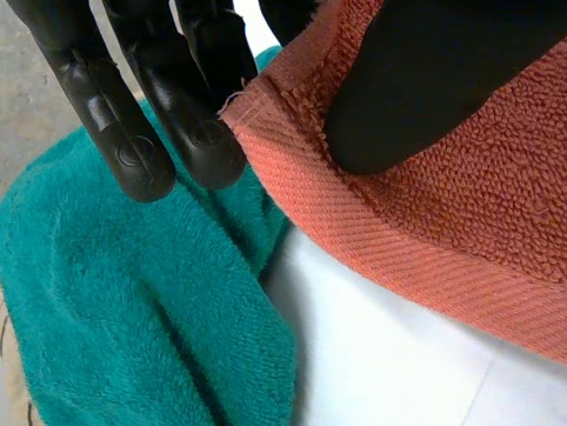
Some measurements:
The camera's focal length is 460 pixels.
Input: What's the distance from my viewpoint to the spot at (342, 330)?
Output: 23.6 centimetres
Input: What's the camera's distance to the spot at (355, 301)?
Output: 23.5 centimetres
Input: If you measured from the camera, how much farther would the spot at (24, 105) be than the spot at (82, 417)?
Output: 27.0 centimetres
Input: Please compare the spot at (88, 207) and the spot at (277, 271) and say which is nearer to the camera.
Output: The spot at (88, 207)
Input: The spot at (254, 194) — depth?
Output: 25.4 centimetres
